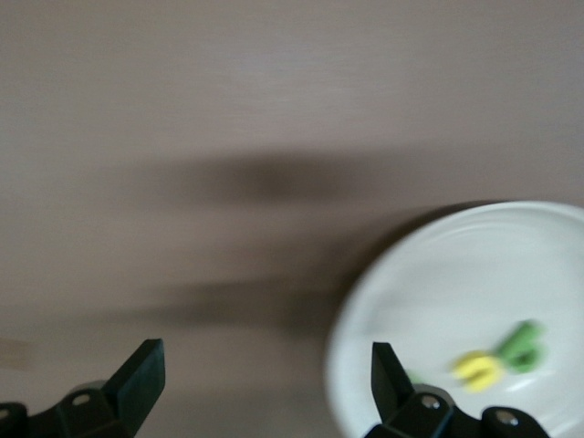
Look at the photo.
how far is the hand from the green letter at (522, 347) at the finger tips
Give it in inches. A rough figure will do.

7 in

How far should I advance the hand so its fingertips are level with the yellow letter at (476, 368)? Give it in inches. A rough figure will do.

2 in

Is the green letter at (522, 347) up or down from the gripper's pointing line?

down

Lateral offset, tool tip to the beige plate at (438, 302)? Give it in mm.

102 mm right

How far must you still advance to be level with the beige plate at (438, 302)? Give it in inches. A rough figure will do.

2 in

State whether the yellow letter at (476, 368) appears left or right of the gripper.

right

